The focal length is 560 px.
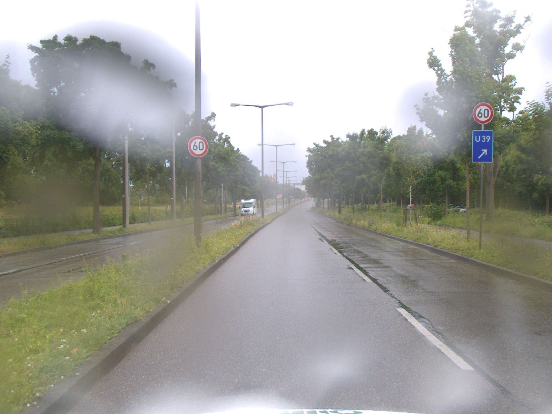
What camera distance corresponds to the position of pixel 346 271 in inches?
501

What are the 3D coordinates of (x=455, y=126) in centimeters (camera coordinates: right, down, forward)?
(640, -275, 1971)

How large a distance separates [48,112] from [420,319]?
91.9 feet

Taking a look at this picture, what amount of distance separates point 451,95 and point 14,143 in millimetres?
16241

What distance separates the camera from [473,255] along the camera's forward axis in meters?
15.5

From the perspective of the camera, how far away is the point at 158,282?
9065 mm

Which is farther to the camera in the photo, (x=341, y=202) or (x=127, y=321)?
(x=341, y=202)

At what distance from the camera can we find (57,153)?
3327 cm

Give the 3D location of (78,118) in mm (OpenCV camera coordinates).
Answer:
(-10985, -4718, 31239)

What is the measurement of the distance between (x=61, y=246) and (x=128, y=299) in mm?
19987

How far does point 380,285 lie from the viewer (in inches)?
421

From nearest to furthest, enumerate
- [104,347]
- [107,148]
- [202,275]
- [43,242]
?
[104,347] < [202,275] < [43,242] < [107,148]

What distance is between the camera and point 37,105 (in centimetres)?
3253

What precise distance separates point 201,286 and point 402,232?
17132 mm

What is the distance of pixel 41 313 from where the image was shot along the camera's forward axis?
268 inches

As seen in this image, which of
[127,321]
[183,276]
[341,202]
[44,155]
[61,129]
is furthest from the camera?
[341,202]

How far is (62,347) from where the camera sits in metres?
5.11

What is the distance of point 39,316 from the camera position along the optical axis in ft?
21.6

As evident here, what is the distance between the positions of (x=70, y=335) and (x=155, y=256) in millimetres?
6335

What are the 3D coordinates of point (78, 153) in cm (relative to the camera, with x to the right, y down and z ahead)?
(-1108, -288, 3150)

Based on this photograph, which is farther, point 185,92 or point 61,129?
point 61,129

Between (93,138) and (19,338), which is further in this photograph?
(93,138)

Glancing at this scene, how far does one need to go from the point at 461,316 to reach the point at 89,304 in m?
4.97
